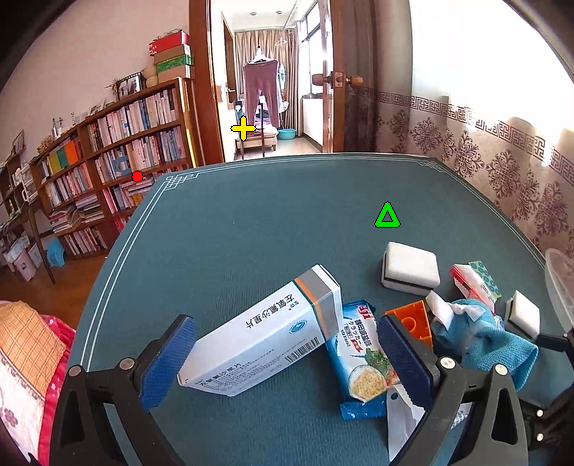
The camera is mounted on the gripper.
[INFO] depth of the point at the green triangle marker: 30.4 cm.
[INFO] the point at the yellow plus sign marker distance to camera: 281.1 cm.
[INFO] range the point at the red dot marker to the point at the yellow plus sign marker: 215.3 cm.
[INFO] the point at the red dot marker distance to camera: 112.4 cm.
